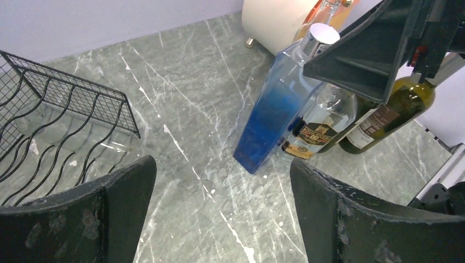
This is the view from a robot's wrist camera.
> If this photo were flipped left to right, would the dark green wine bottle @ x=412, y=95 appear to the left or right of the blue bottle @ x=288, y=87?
left
> Suppose the blue bottle @ x=288, y=87 is pushed on its left side, camera view. Does it slide toward the dark green wine bottle @ x=412, y=95?
yes
